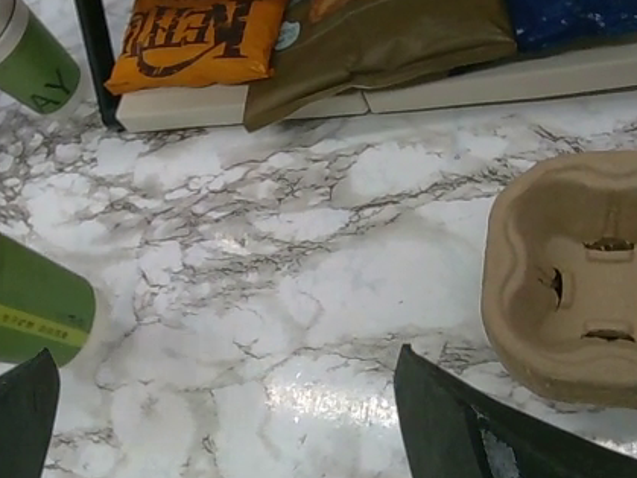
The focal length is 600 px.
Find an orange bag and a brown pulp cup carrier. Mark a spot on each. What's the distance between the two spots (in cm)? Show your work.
Orange bag: at (212, 2), depth ≈ 47.4 cm
Brown pulp cup carrier: at (607, 280), depth ≈ 28.7 cm
Offset across the image ≈ 30.2 cm
Depth offset = 47.4 - 28.7 = 18.7 cm
Total distance = √(offset across the image² + depth offset²) = √(30.2² + 18.7²) = 35.5 cm
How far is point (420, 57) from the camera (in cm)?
37.9
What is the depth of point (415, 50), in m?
0.379
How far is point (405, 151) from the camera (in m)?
0.422
